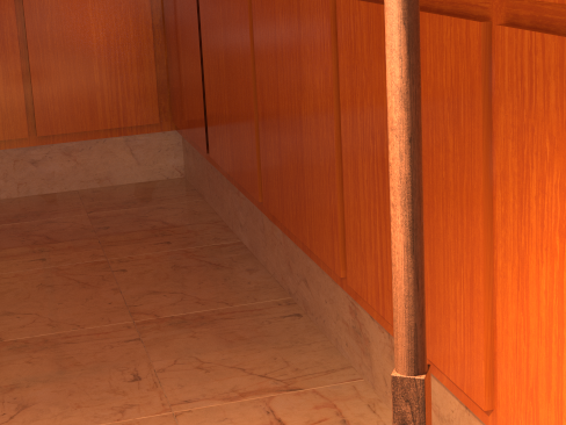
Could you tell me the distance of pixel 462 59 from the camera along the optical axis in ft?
6.30

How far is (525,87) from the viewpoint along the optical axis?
67.5 inches

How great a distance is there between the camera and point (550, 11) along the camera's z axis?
1.65 m

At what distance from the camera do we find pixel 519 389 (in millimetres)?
1894

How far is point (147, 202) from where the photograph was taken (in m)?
4.67

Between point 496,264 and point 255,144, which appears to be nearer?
point 496,264

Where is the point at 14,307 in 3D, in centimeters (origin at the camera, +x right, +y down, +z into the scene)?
(-92, 32, 348)

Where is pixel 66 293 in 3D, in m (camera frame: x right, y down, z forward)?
(-0.76, 0.28, 3.59)

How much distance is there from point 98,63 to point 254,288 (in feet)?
5.66

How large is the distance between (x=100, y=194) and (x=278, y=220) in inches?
69.4

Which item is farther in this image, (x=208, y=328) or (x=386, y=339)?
(x=208, y=328)

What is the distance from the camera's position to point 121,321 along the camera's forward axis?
3.33 metres

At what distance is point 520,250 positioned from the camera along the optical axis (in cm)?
181

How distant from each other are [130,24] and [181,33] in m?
0.43

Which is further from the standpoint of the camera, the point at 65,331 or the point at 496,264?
the point at 65,331

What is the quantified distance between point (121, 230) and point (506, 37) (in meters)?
2.76

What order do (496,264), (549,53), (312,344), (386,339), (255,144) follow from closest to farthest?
(549,53), (496,264), (386,339), (312,344), (255,144)

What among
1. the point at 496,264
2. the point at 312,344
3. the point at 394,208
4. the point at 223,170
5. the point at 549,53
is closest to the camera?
the point at 394,208

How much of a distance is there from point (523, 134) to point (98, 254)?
2517 millimetres

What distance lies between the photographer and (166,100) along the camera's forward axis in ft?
16.2

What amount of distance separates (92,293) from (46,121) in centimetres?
145

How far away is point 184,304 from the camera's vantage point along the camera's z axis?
344 cm

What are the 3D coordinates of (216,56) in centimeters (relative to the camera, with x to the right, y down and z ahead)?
(-25, -59, 386)
